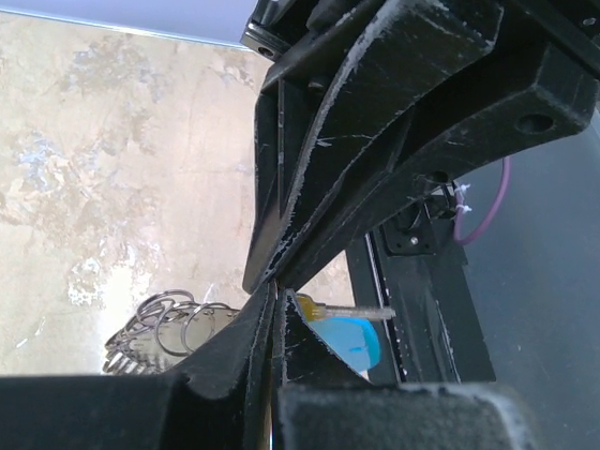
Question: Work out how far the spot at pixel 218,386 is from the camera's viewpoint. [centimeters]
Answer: 6.6

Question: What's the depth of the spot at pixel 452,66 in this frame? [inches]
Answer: 3.5

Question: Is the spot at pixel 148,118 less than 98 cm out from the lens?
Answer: yes

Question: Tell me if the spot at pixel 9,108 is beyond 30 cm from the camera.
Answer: yes

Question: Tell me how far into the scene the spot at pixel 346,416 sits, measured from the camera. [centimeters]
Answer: 3.2

